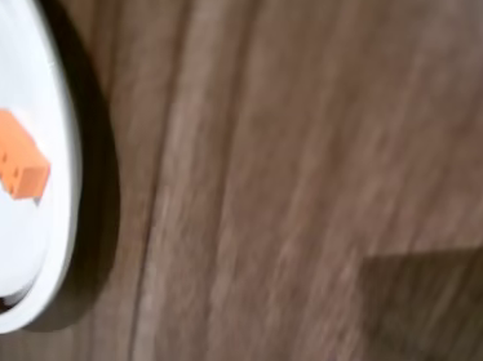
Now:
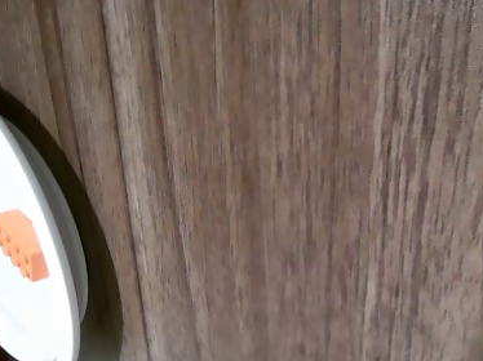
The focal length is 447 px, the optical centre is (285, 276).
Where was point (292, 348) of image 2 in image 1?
[329, 333]
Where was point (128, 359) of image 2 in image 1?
[107, 307]
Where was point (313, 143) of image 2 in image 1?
[435, 126]
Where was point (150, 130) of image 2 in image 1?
[225, 62]
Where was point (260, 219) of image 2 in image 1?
[337, 192]
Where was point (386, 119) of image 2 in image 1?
out of view
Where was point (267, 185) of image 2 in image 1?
[361, 157]
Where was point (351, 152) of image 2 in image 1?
[479, 146]
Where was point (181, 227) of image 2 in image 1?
[230, 179]
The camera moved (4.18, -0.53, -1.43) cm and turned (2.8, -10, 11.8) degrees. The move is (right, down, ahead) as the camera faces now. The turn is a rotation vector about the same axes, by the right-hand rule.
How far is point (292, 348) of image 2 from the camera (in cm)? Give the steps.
In image 1: (329, 333)
Lens distortion: small
Corrected for the turn = (329, 333) rotated by (-2.8, 10, -11.8) degrees = (424, 339)
Disparity in x = 424 − 292 = 132 px
Pixels from centre = 424 − 285 = 139 px
Depth = (focal length × move right − pixels from centre × move ahead) / disparity = (447 × 4.18 − 139 × (-1.43)) / 132 = (1868.46 − (-198.77)) / 132 = 2067.23 / 132 = 15.7 cm
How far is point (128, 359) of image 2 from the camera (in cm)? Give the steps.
In image 1: (107, 307)
Lens distortion: small
Corrected for the turn = (107, 307) rotated by (-2.8, 10, -11.8) degrees = (203, 353)
Disparity in x = 203 − 128 = 75 px
Pixels from centre = 203 − 285 = -82 px
Depth = (focal length × move right − pixels from centre × move ahead) / disparity = (447 × 4.18 − (-82) × (-1.43)) / 75 = (1868.46 − 117.26) / 75 = 1751.2 / 75 = 23.3 cm
